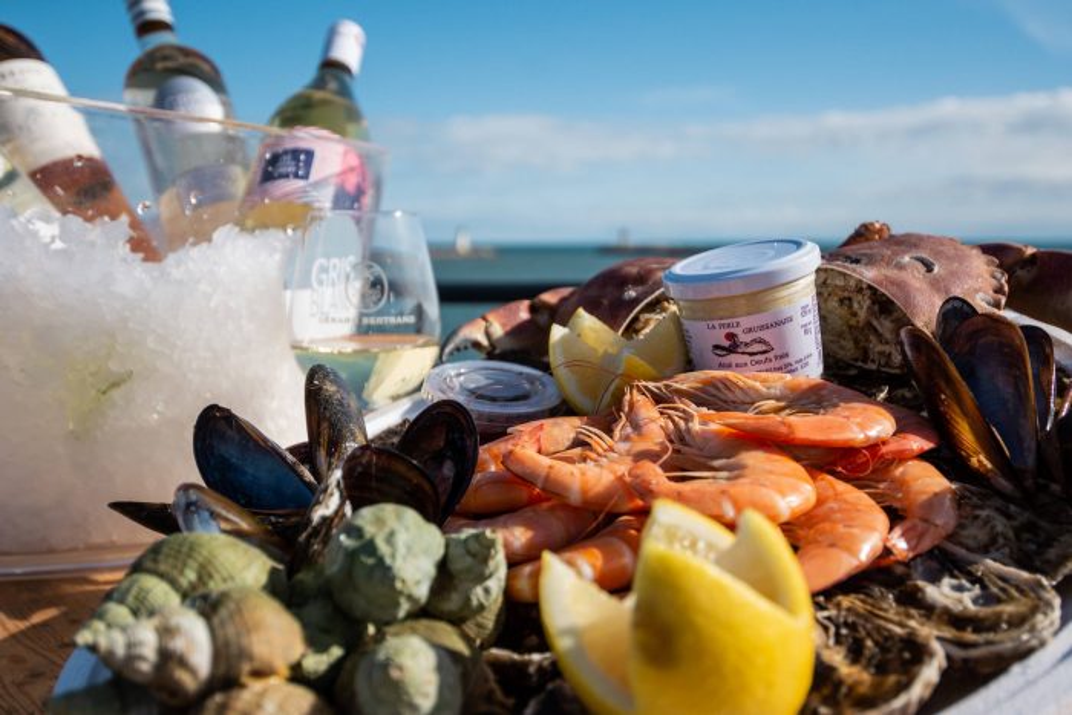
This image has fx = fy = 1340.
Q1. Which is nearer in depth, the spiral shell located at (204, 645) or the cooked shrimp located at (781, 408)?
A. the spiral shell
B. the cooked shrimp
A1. A

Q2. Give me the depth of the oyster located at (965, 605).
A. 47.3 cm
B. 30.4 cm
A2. A

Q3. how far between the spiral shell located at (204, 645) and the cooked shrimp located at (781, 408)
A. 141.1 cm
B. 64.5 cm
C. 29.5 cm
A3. C

